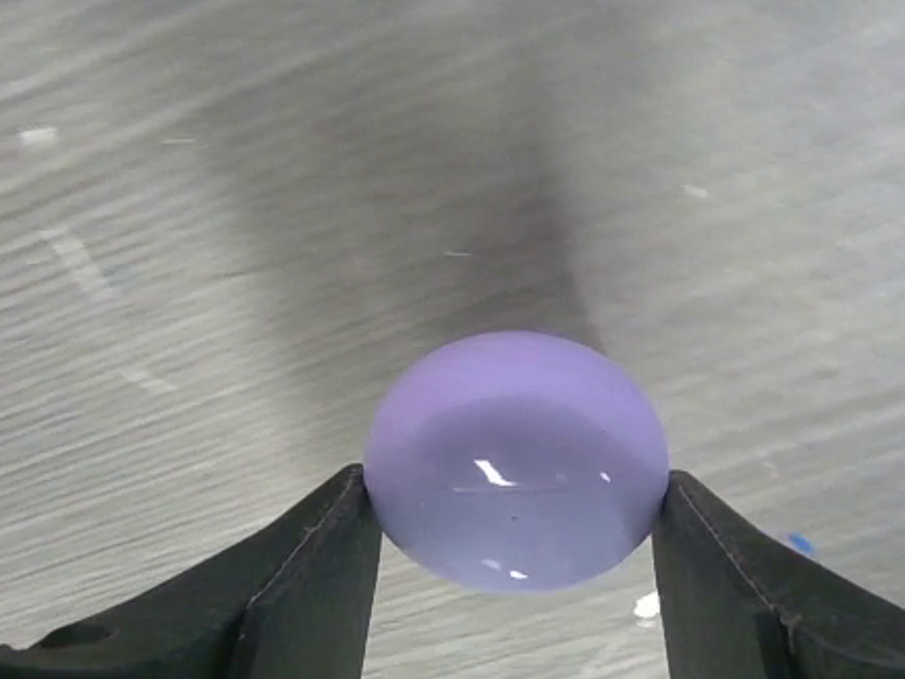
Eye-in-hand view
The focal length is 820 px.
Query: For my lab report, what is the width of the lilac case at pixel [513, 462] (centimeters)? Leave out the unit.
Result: 4.6
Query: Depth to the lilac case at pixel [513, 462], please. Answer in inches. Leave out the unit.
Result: 4.7
